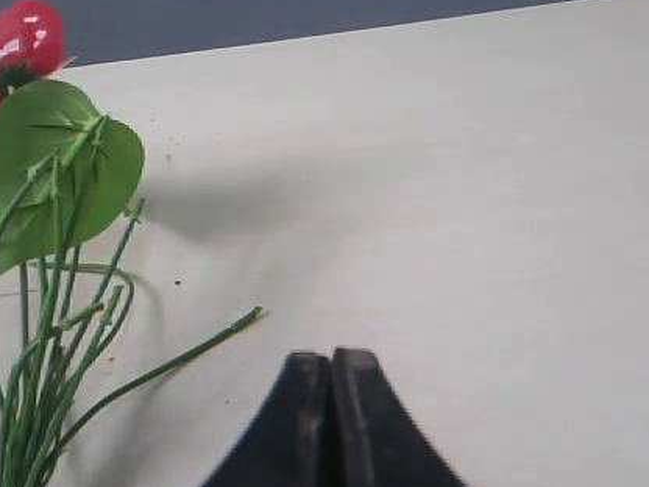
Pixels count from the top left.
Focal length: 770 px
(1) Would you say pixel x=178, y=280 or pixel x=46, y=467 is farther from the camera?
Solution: pixel x=178, y=280
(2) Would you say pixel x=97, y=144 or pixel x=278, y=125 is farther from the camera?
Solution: pixel x=278, y=125
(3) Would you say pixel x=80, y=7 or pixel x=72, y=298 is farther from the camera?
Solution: pixel x=80, y=7
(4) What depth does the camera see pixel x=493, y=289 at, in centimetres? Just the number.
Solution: 38.3
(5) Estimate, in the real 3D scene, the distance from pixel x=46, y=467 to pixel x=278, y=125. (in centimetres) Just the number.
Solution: 29.5
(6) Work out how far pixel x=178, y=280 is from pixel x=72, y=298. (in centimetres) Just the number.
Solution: 5.6
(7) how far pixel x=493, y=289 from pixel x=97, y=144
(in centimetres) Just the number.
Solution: 20.6
